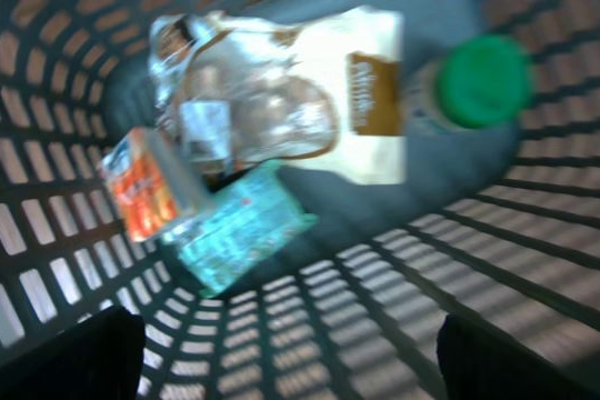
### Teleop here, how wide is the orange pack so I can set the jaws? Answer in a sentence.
Measured across, the orange pack comes to 5.8 centimetres.

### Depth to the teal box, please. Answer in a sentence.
The teal box lies at roughly 31.8 centimetres from the camera.

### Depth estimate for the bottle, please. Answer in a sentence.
Relative to the camera, the bottle sits at a depth of 26.7 centimetres.

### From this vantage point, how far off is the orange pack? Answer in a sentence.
In this image, the depth of the orange pack is roughly 26.2 centimetres.

